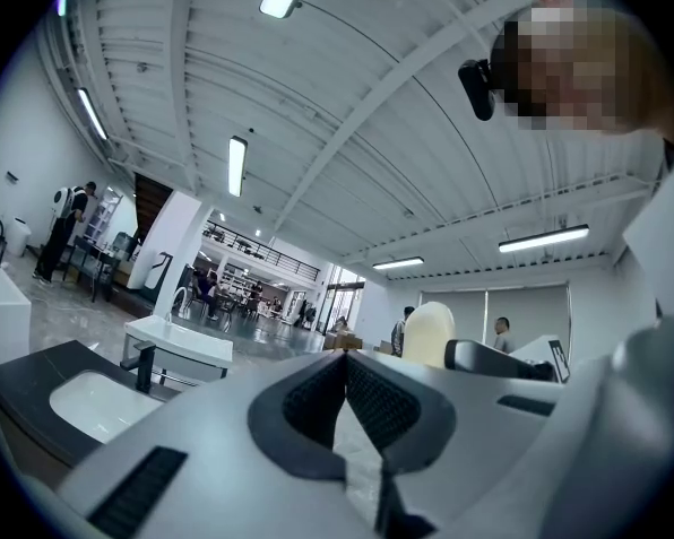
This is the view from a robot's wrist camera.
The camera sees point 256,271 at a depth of 4.63 meters.
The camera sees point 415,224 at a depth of 2.39 meters.
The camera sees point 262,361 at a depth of 2.90 meters.
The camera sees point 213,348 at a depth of 0.94 meters.
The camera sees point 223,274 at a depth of 4.44 meters.
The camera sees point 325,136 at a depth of 1.46 meters.
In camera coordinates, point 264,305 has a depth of 4.48 meters.
